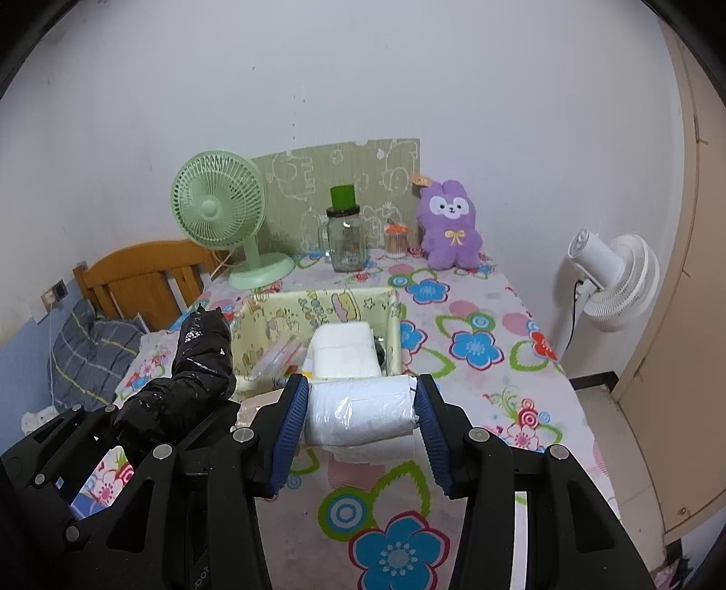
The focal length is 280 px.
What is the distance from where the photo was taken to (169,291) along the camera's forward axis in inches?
33.24

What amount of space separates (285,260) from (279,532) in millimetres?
598

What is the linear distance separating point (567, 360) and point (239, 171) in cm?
128.9

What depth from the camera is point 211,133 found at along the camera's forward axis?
56.5cm

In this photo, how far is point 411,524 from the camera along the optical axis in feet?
0.64

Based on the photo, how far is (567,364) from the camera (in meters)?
0.95

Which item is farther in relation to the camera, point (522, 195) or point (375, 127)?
point (522, 195)

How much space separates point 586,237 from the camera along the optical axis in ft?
1.67

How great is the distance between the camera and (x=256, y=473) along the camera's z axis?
0.211 ft

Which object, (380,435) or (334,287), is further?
(334,287)

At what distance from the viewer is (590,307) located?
1.867ft

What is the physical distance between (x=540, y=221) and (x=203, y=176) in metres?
0.83

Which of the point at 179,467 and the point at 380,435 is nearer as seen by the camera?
the point at 179,467

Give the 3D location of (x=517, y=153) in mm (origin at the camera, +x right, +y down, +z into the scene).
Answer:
(398, -403, 549)

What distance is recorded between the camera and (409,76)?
47.8 cm

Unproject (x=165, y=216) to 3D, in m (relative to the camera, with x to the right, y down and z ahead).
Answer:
(-0.625, -0.301, 0.697)

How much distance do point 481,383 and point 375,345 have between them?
14.9cm
